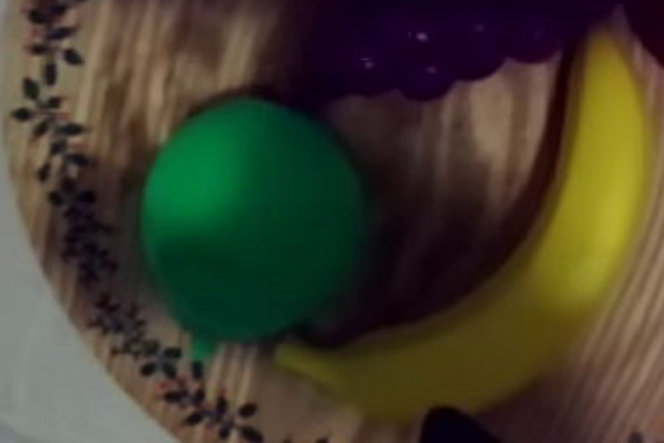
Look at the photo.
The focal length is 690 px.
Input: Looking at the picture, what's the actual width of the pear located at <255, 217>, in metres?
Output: Best guess: 0.065 metres.
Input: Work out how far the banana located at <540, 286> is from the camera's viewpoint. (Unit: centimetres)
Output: 17.8 centimetres, roughly.
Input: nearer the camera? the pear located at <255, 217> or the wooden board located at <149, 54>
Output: Should be the pear.
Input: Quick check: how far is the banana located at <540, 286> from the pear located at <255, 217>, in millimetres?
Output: 82 millimetres or so.
